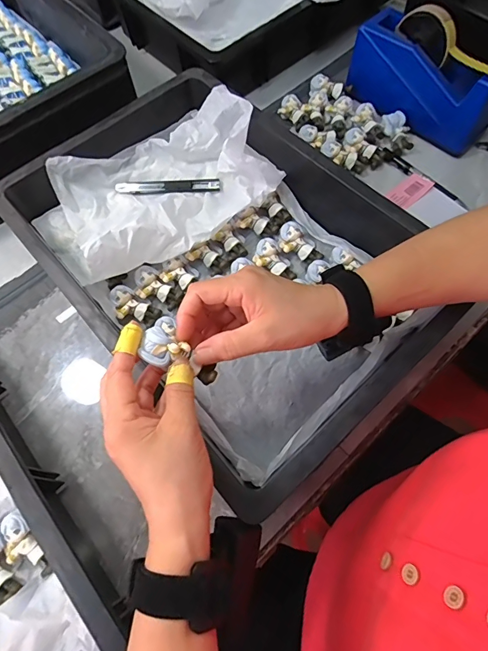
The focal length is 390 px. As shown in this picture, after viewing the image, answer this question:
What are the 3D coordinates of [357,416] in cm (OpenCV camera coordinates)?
(9.0, 7.2, 31.8)

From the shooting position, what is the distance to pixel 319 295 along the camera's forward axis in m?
0.304

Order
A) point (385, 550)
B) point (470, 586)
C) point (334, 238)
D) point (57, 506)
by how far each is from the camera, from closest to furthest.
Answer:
point (470, 586), point (385, 550), point (57, 506), point (334, 238)

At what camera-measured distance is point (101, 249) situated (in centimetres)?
39.4

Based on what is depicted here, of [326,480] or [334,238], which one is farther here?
[334,238]

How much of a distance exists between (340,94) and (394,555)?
0.554m

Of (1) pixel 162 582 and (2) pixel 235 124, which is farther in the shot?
(2) pixel 235 124

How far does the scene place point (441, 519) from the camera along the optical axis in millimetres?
256

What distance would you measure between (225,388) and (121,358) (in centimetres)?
16.4

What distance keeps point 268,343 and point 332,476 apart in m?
0.182

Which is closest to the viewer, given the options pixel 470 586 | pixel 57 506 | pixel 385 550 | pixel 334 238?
pixel 470 586

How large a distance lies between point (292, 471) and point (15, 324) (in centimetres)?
36.1

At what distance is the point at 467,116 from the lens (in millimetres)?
457

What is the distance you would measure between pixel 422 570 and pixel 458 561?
0.024 meters

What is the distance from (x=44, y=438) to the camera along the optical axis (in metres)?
0.407

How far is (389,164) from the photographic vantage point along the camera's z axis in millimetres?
507

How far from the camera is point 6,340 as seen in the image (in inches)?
17.77

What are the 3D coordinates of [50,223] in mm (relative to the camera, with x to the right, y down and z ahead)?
(-236, -124, 472)

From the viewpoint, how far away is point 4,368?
437mm

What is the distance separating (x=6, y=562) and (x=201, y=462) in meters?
0.229

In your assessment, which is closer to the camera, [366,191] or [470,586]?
[470,586]

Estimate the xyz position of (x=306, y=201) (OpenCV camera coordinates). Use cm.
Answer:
(7.7, -15.3, 48.4)

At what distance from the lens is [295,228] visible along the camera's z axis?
1.514 ft
